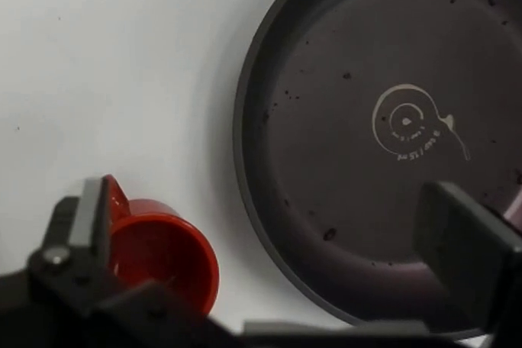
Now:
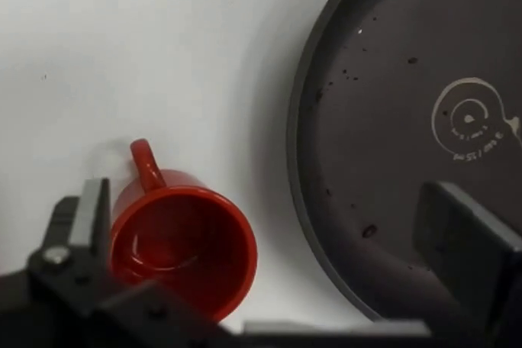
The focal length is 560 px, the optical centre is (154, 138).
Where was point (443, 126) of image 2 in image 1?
[383, 130]
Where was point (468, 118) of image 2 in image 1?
[405, 121]
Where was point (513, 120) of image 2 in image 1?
[448, 118]
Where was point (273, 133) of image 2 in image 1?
[230, 155]
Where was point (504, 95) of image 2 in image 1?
[435, 96]
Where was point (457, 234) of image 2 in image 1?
on the gripper
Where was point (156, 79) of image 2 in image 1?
[118, 119]
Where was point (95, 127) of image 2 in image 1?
[68, 169]
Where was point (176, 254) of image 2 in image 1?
[154, 275]
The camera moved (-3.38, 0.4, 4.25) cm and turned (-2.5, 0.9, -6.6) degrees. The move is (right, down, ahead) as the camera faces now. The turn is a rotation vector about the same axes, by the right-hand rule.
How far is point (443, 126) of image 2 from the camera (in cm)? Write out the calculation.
Match in image 1: (383, 130)
Lens distortion: small
With the camera's turn undone = (383, 130) rotated by (2.5, -0.9, 6.6) degrees = (374, 131)
Parallax in x = 374 − 443 = -69 px
Pixels from centre = 374 − 154 = 220 px
Depth = (focal length × move right − pixels from centre × move ahead) / parallax = (560 × (-3.38) − 220 × 4.25) / (-69) = (-1892.8 − 935) / (-69) = -2827.8 / (-69) = 41.0 cm
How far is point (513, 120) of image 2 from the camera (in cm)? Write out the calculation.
Match in image 1: (448, 118)
Lens distortion: small
With the camera's turn undone = (448, 118) rotated by (2.5, -0.9, 6.6) degrees = (439, 127)
Parallax in x = 439 − 513 = -74 px
Pixels from centre = 439 − 154 = 285 px
Depth = (focal length × move right − pixels from centre × move ahead) / parallax = (560 × (-3.38) − 285 × 4.25) / (-74) = (-1892.8 − 1211.25) / (-74) = -3104.05 / (-74) = 41.9 cm
